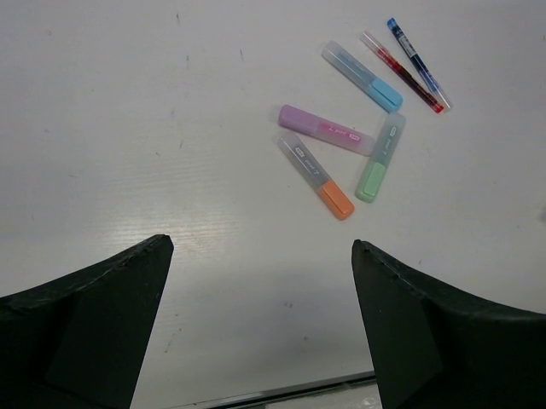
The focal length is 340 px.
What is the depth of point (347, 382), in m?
0.358
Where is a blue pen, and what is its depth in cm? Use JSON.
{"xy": [418, 63], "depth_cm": 42.9}
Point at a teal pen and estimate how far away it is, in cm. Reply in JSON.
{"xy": [368, 187], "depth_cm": 38.3}
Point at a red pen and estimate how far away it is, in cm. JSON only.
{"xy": [367, 37], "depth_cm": 42.6}
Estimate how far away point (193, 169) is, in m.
0.367
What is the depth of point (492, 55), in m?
0.454
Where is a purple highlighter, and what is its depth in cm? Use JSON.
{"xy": [296, 119], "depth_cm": 38.1}
